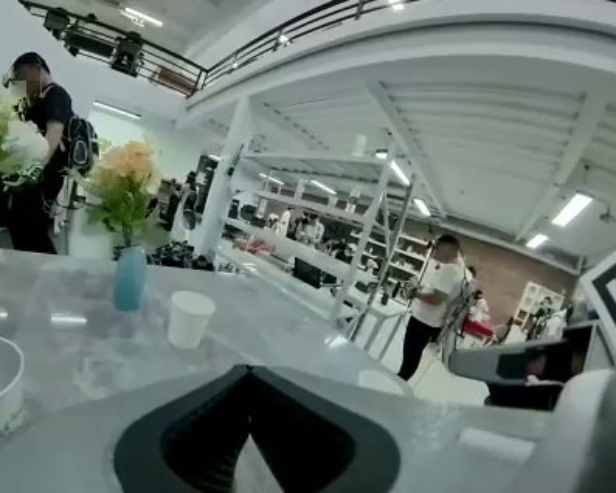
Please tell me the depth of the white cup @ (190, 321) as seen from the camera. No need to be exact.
Approx. 0.3m
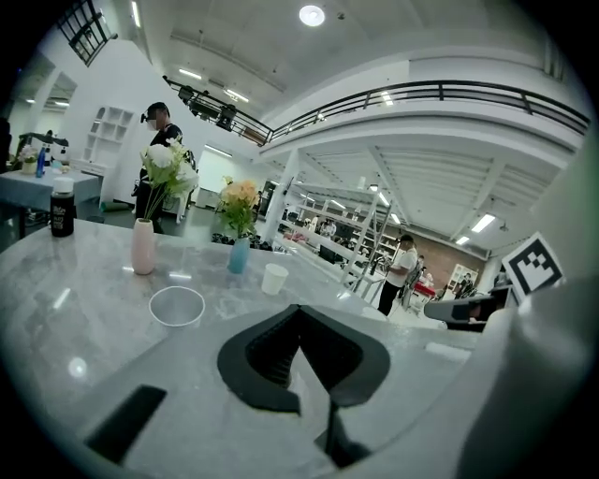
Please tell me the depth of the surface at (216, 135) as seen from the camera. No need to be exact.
Approx. 3.5m
